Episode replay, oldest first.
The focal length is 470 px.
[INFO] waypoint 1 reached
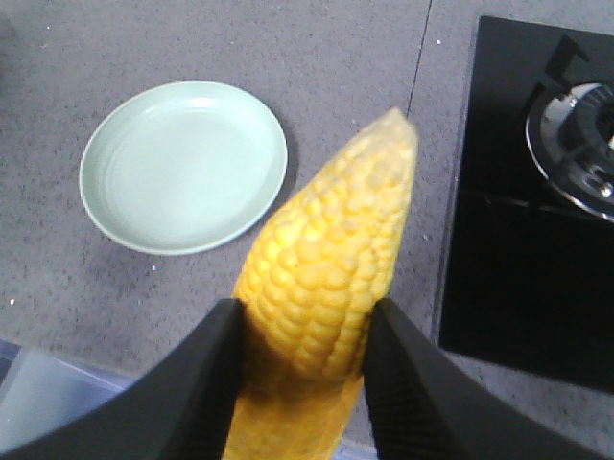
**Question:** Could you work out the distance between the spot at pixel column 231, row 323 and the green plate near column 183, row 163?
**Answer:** about 39.9 centimetres

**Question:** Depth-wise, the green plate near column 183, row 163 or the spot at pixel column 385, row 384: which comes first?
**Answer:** the spot at pixel column 385, row 384

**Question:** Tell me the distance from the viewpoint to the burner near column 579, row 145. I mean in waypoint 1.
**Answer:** about 44.9 centimetres

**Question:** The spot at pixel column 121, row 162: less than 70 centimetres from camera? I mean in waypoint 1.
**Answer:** yes

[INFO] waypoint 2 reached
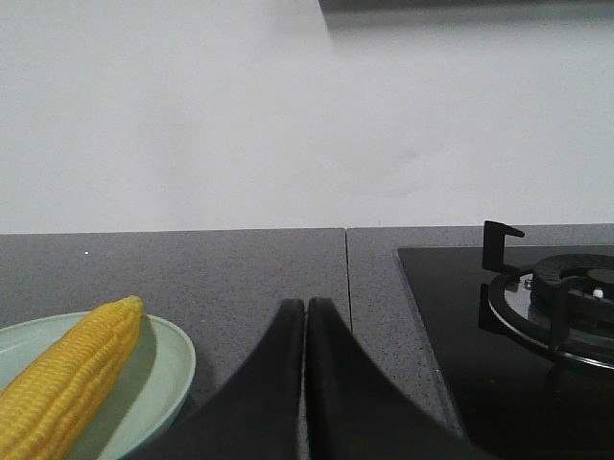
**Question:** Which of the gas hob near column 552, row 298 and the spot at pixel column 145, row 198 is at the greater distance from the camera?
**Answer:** the spot at pixel column 145, row 198

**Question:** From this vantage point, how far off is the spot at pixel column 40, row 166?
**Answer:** about 67.4 centimetres

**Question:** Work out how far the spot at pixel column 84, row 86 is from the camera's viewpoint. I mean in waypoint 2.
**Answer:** about 64.1 centimetres

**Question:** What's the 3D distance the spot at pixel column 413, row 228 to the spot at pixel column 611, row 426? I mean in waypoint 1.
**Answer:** about 21.4 centimetres

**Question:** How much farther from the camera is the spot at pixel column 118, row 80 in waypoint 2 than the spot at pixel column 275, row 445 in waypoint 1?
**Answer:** 52.1 centimetres

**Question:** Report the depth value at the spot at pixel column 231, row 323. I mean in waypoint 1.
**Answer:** about 10.1 centimetres

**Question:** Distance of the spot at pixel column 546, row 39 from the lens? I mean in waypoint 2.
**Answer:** about 59.5 centimetres

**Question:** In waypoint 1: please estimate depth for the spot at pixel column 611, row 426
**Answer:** about 36.3 centimetres

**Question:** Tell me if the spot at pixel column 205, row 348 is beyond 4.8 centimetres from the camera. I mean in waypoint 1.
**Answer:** yes

